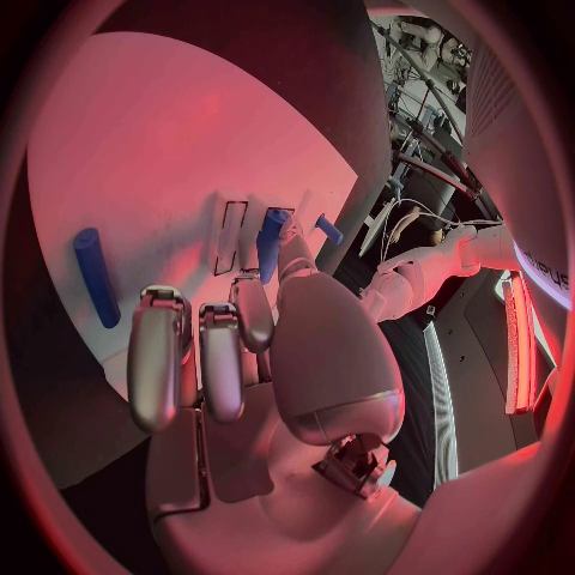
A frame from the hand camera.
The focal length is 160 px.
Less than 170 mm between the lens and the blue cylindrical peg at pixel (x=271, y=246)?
Yes
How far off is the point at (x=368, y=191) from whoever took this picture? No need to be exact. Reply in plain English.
That's 401 mm.
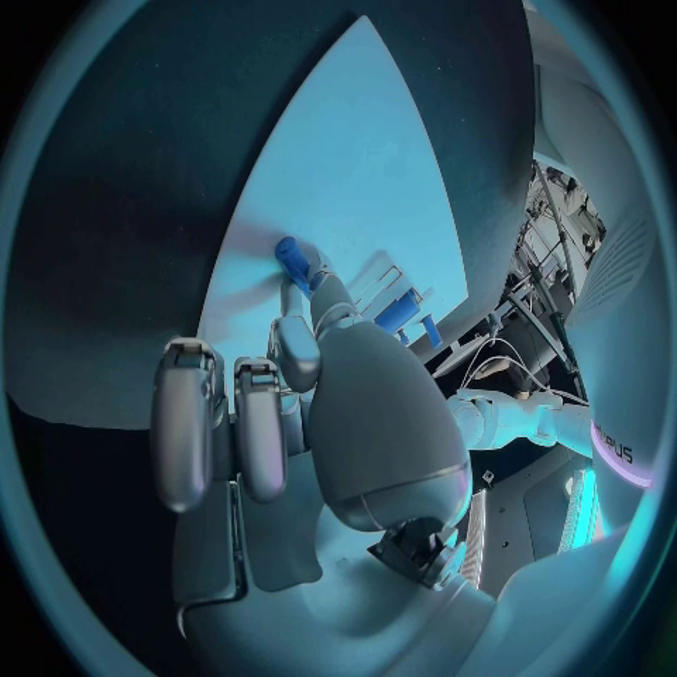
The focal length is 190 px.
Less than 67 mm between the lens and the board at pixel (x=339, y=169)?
No
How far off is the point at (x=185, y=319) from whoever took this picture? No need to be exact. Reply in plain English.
That's 120 mm.
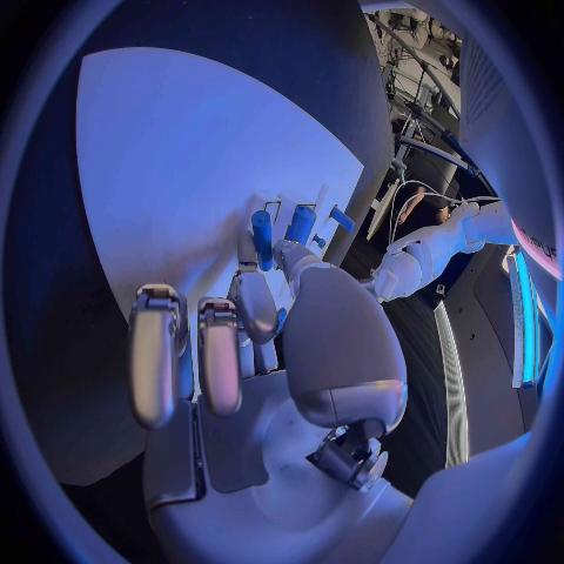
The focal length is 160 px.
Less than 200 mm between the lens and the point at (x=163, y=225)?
Yes
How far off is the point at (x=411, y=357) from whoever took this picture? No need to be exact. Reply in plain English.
That's 1169 mm.
